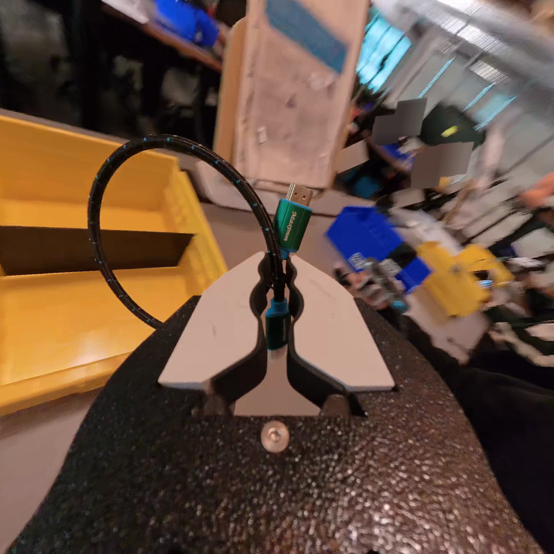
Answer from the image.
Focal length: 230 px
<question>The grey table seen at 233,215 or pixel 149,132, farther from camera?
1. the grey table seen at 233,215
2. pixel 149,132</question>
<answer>2. pixel 149,132</answer>
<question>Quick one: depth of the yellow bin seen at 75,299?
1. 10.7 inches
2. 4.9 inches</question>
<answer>1. 10.7 inches</answer>
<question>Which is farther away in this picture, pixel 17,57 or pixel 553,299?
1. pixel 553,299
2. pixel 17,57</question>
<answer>2. pixel 17,57</answer>
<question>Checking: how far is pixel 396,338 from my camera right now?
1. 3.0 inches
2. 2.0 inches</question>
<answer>1. 3.0 inches</answer>
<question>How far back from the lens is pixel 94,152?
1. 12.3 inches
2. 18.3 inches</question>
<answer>1. 12.3 inches</answer>
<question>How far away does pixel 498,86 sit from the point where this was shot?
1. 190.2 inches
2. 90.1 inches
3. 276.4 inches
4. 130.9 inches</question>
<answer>1. 190.2 inches</answer>
